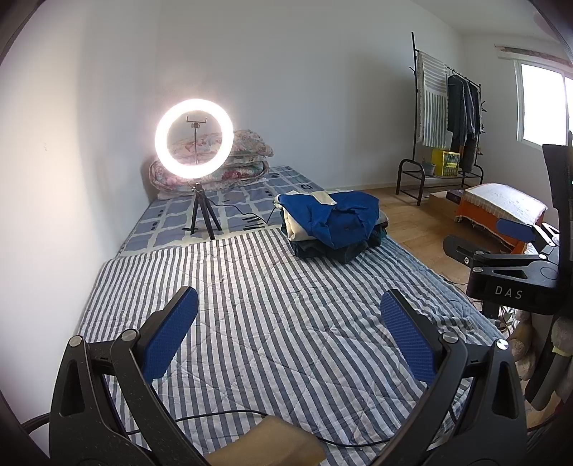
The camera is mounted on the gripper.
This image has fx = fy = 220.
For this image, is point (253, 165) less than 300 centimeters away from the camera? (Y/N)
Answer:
Y
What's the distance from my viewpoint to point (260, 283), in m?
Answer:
0.553 meters
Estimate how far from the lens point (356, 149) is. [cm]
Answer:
199.6 centimeters
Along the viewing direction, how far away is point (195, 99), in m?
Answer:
0.588 meters
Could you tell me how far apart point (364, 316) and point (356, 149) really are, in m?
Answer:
1.897 meters
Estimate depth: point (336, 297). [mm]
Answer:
493 millimeters
